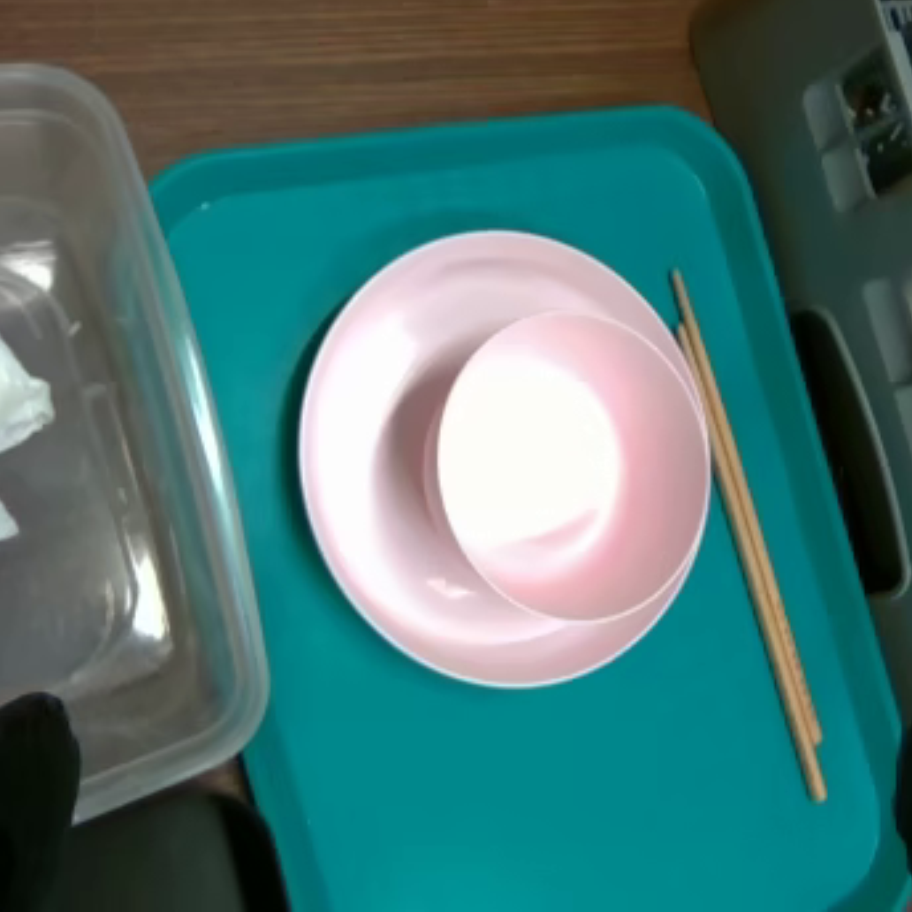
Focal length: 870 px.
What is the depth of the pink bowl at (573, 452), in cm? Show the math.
True span ≈ 12.3 cm
Edge pixels: (572, 314), (572, 621)
Span in pixels = 621 − 314 = 307 px
Distance = focal length × true span ÷ span in pixels = 870 × 12.3 ÷ 307 = 34.9 cm
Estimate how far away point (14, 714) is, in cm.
8.5
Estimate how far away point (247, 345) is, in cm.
33.4
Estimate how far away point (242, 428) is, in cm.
32.9
